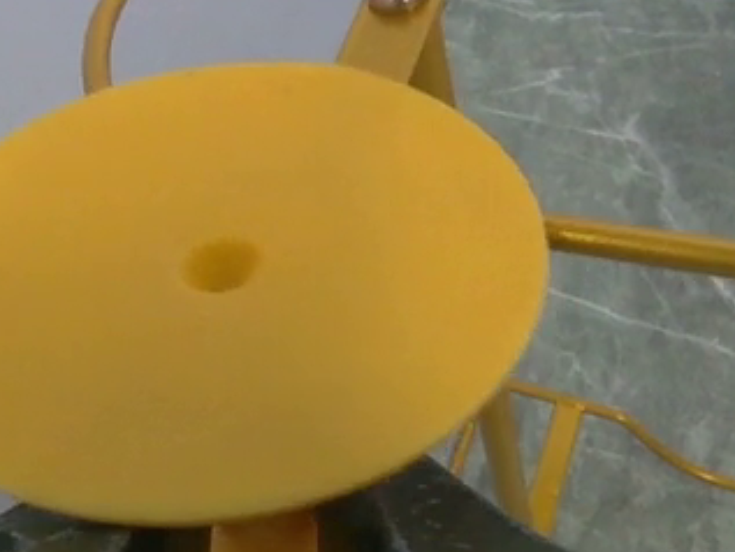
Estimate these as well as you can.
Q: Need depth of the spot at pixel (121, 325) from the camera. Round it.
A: About 0.10 m.
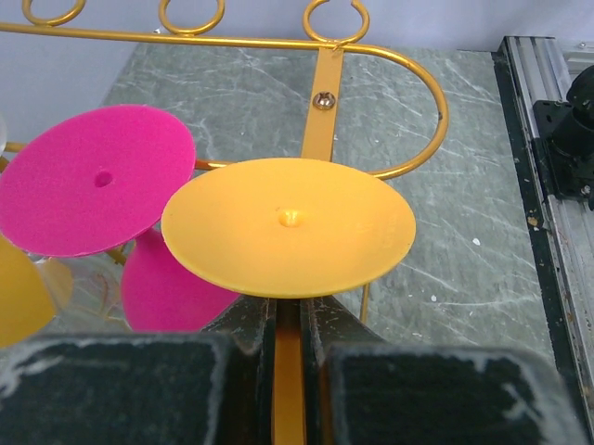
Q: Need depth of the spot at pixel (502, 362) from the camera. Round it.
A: About 0.04 m.
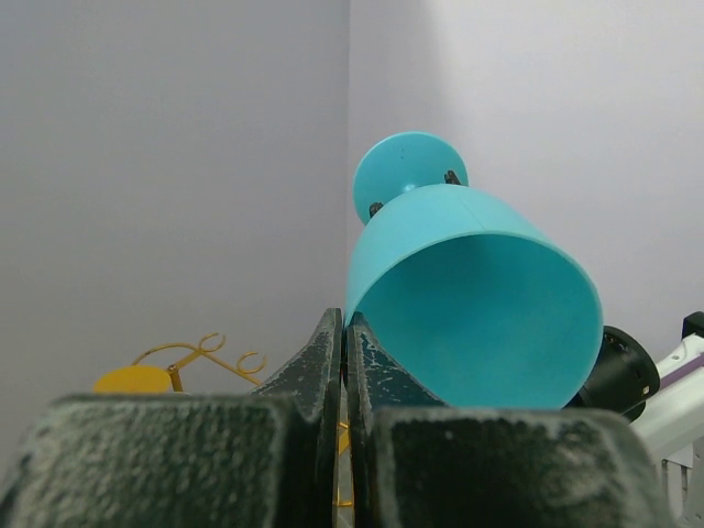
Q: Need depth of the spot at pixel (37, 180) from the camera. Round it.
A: About 0.52 m.
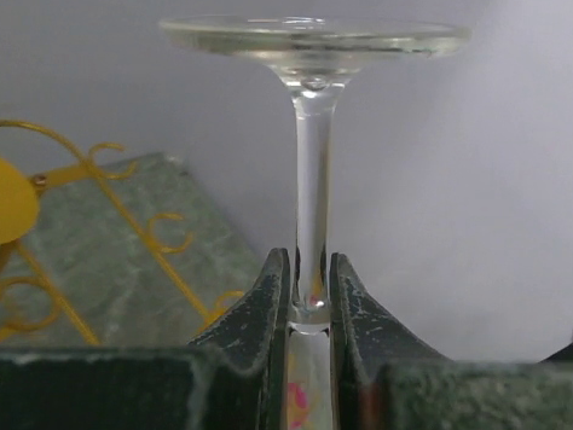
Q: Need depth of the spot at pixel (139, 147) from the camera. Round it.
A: About 0.89 m.
